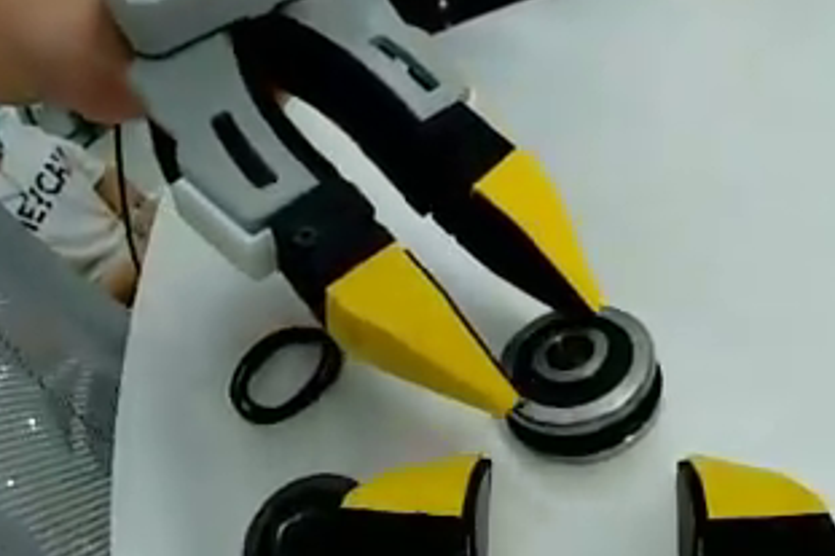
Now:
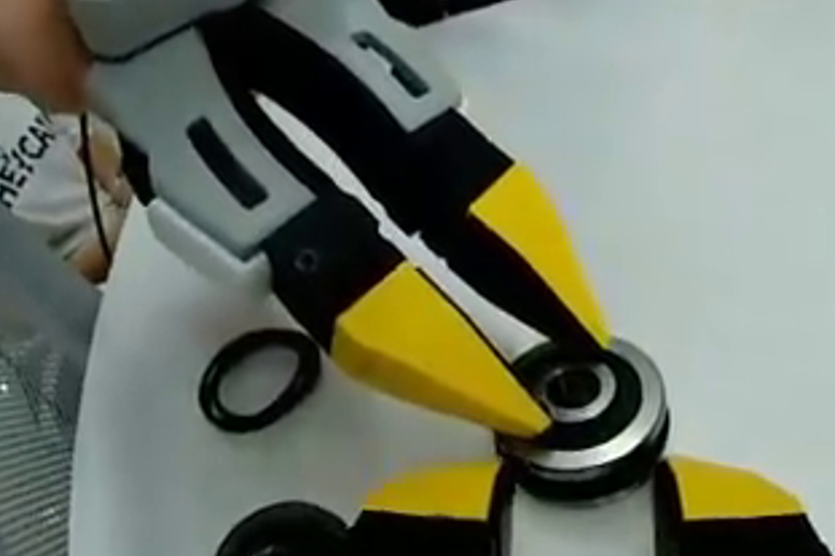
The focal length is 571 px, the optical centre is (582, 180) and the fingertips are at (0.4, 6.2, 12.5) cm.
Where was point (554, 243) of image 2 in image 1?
[553, 218]
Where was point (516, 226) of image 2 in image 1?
[518, 203]
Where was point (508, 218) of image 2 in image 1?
[511, 196]
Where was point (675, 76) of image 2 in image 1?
[669, 66]
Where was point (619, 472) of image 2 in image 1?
[612, 427]
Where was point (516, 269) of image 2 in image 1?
[518, 242]
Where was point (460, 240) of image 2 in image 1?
[466, 216]
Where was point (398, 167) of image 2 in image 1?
[411, 152]
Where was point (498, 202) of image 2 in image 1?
[501, 181]
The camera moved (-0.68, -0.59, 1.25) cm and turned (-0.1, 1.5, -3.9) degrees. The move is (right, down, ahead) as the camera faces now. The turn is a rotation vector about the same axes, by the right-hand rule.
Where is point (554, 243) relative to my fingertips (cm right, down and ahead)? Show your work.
Match in image 1: (553, 218)
Lens distortion: small
Corrected for the turn = (553, 218) rotated by (0.1, -1.5, 3.9) degrees = (536, 214)
Shift in y = 214 - 243 = -29 px
Pixels from centre = 214 - 180 = 34 px
Depth = (focal length * move down - pixels from centre * move ahead) / shift = (571 * (-0.59) - 34 * 1.25) / (-29) = (-336.89 - 42.5) / (-29) = -379.39 / (-29) = 13.1 cm
Right of the camera = (x - centre x) * depth / focal length = (554 - 582) * 13.1 / 571 = -0.6 cm
Down from the camera = (y - centre y) * depth / focal length = (243 - 180) * 13.1 / 571 = 1.4 cm
From the fingertips = (right, down, depth) - fingertips = (-0.6, 1.4, 13.1) - (0.4, 6.2, 12.5) = (-1.0, -4.8, 0.6) cm
Is that point where the fingertips would close? no
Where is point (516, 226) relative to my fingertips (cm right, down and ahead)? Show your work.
Match in image 1: (518, 203)
Lens distortion: small
Corrected for the turn = (518, 203) rotated by (0.1, -1.5, 3.9) degrees = (501, 197)
Shift in y = 197 - 226 = -29 px
Pixels from centre = 197 - 180 = 17 px
Depth = (focal length * move down - pixels from centre * move ahead) / shift = (571 * (-0.59) - 17 * 1.25) / (-29) = (-336.89 - 21.25) / (-29) = -358.14 / (-29) = 12.3 cm
Right of the camera = (x - centre x) * depth / focal length = (516 - 582) * 12.3 / 571 = -1.4 cm
Down from the camera = (y - centre y) * depth / focal length = (226 - 180) * 12.3 / 571 = 1.0 cm
From the fingertips = (right, down, depth) - fingertips = (-1.4, 1.0, 12.3) - (0.4, 6.2, 12.5) = (-1.8, -5.2, -0.2) cm
Is that point where the fingertips would close? no
